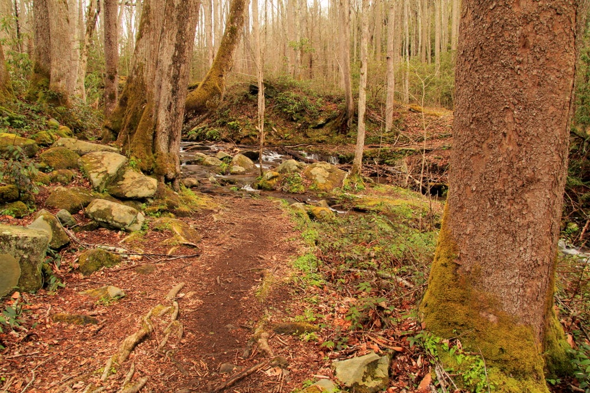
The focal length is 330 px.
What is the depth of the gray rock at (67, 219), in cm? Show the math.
Endpoints: (60, 209), (72, 227)
Real size ≈ 29.7 cm
Size in pixels = √((72 - 60)² + (227 - 209)²) = 22 px
Distance = focal length × real size / size in pixels = 330 × 29.7 / 22 = 445.5 cm
